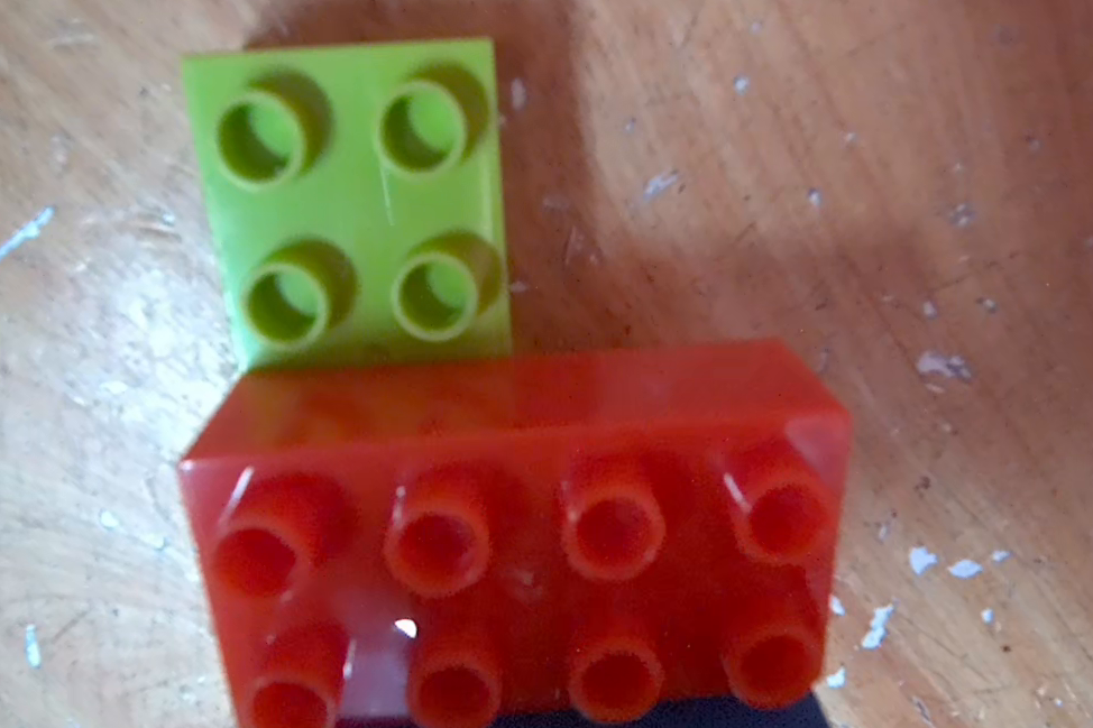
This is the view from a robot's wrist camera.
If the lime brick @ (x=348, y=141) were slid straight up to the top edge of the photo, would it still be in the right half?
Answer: No.
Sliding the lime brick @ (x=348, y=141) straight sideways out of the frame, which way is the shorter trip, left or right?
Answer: Left.
